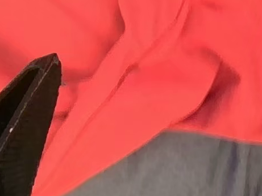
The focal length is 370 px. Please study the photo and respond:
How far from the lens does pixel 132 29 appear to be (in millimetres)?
179

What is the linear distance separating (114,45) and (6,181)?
0.376 ft

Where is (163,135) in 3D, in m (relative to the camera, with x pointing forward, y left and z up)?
(0.214, -0.019, -0.021)

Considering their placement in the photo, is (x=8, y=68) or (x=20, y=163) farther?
(x=8, y=68)

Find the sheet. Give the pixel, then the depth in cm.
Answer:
(261, 181), 21.8 cm

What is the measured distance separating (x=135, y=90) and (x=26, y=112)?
0.099m

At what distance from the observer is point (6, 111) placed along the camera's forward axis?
0.094m

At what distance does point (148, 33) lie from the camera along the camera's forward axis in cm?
17.8

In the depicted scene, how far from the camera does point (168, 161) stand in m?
0.225

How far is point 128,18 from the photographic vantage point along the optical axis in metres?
0.178

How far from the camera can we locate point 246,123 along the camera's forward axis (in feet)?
0.601

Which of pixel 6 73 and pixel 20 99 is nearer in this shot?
pixel 20 99

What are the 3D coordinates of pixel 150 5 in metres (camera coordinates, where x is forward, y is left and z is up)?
(0.174, -0.010, 0.045)

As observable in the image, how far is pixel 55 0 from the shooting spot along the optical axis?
18.3 cm

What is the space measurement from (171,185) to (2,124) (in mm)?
162

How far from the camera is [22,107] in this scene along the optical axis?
92 mm

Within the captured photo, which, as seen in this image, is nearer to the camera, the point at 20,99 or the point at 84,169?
the point at 20,99

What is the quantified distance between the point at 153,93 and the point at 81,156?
5.5cm
